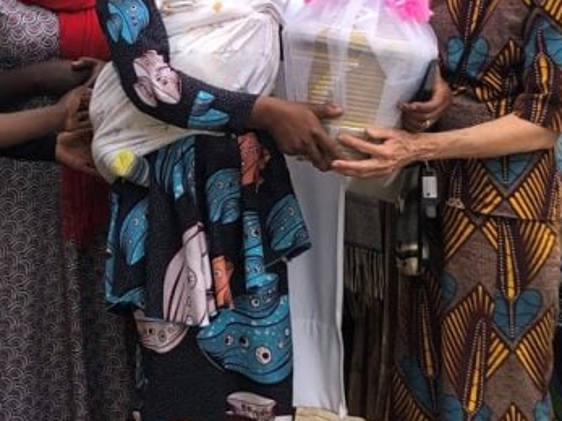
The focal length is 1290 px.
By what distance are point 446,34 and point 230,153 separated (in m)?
0.60

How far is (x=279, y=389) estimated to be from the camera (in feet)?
10.4

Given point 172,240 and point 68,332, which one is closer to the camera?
point 172,240

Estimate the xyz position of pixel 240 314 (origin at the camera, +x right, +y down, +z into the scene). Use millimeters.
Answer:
(-98, 246, 3073)

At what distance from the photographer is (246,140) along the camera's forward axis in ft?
10.0

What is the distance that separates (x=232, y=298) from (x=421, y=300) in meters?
0.51

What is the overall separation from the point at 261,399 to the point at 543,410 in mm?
664

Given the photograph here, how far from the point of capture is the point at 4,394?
11.8 ft

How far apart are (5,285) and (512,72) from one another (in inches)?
58.0

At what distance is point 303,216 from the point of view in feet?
11.0

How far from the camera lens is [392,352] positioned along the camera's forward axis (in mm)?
3426

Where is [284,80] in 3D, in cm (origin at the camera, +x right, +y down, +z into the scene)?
(1, -31, 311)

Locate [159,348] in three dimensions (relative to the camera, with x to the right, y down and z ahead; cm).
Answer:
(-29, 33, 304)

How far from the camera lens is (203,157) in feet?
9.91

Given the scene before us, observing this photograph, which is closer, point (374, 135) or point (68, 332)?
point (374, 135)

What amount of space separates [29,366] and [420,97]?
4.40 feet

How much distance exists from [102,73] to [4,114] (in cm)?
35

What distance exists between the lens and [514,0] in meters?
3.03

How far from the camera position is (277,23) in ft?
9.99

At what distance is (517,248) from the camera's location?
10.2 feet
